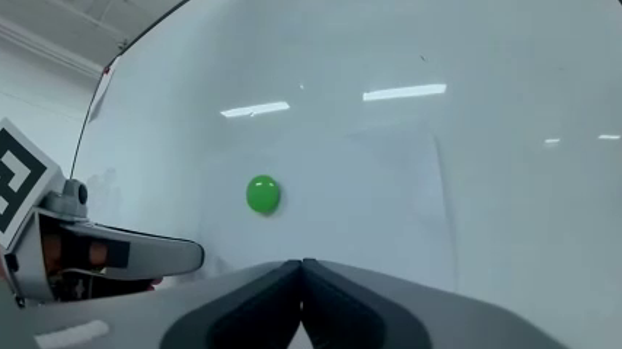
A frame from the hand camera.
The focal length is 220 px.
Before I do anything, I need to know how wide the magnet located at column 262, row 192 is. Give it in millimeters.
about 29 mm

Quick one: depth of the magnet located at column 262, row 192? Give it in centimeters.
about 16.9 cm

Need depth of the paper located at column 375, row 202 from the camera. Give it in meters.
about 0.139 m

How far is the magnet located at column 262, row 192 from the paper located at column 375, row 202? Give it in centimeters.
about 8.4 cm

